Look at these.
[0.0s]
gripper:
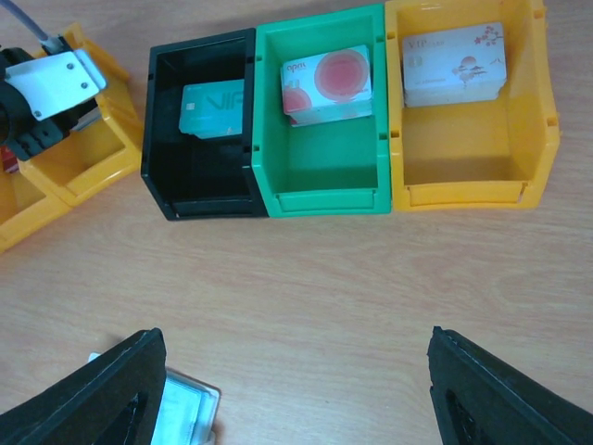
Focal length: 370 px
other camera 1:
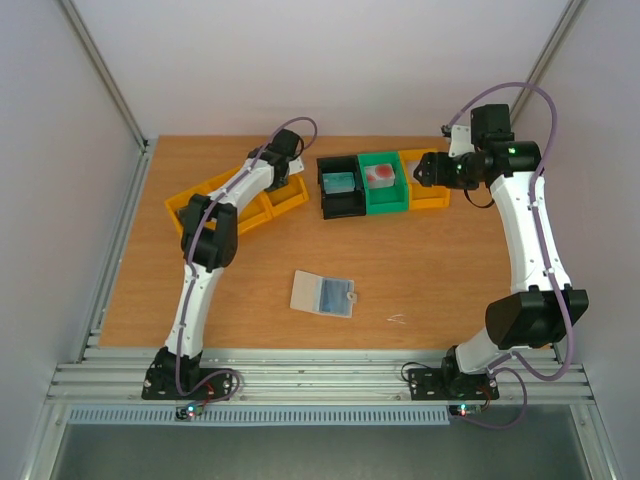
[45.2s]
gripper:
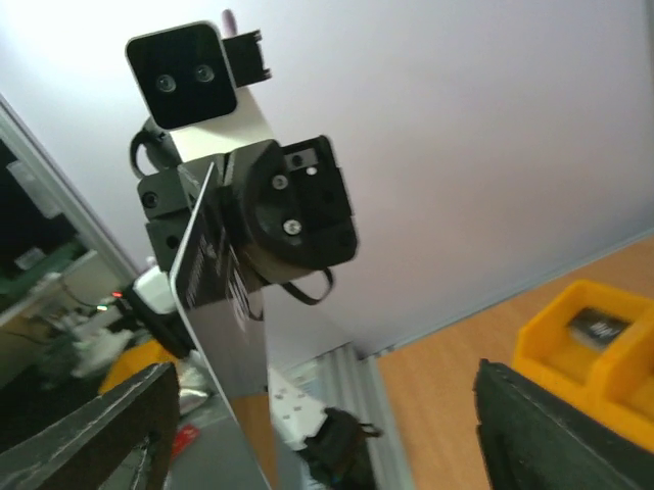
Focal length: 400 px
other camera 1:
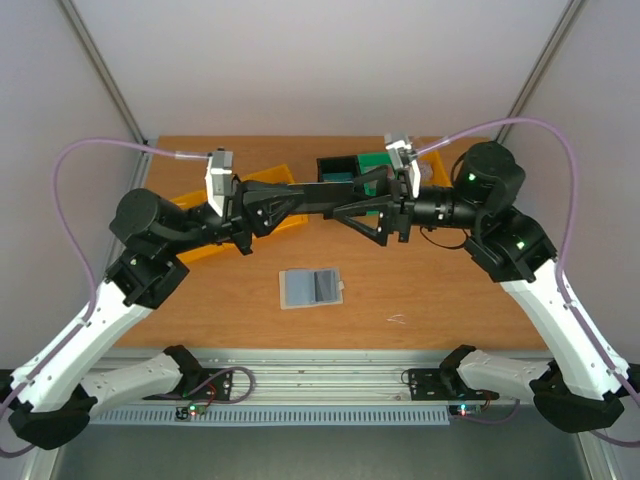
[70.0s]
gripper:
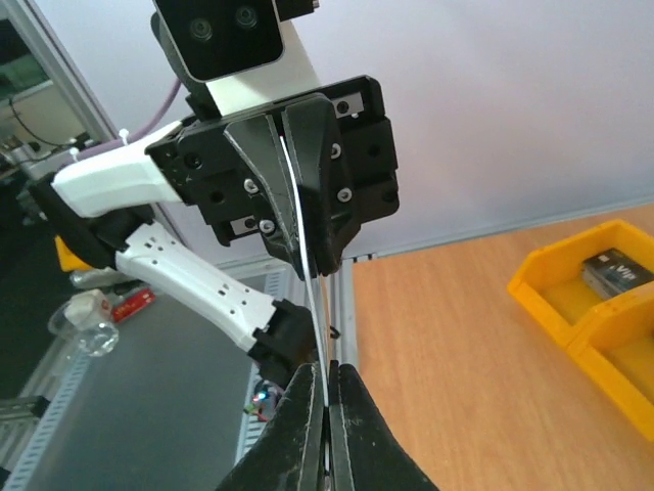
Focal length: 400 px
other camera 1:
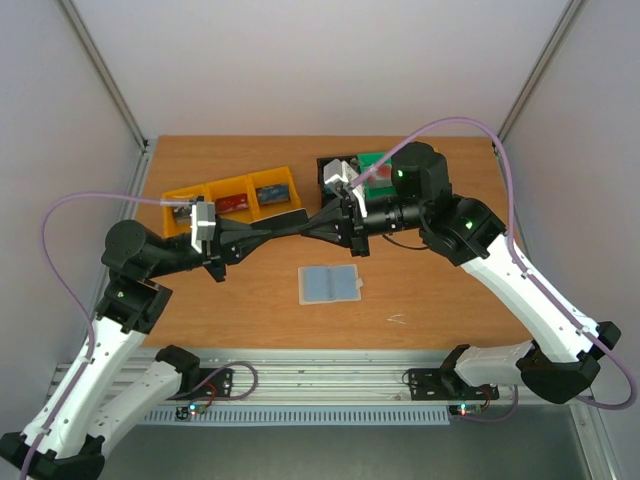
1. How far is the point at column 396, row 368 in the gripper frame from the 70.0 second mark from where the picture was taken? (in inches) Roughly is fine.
22
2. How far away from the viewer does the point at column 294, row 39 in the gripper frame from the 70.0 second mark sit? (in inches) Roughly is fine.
7
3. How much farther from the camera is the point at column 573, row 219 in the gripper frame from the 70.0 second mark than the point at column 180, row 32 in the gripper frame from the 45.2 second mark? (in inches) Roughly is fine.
20
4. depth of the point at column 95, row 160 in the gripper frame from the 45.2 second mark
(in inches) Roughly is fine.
26
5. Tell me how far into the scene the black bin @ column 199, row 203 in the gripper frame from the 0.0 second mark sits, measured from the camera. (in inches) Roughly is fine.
15
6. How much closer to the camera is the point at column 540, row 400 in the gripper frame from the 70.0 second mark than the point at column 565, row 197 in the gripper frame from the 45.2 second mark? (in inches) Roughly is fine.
12
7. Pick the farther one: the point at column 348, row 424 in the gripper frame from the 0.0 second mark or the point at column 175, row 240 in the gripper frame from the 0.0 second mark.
point at column 175, row 240 in the gripper frame from the 0.0 second mark
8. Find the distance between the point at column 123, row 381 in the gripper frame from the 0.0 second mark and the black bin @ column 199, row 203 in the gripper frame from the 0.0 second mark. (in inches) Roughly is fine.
12
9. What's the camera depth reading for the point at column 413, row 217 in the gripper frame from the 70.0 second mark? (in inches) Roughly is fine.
30
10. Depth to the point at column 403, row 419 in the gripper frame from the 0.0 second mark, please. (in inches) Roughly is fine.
13
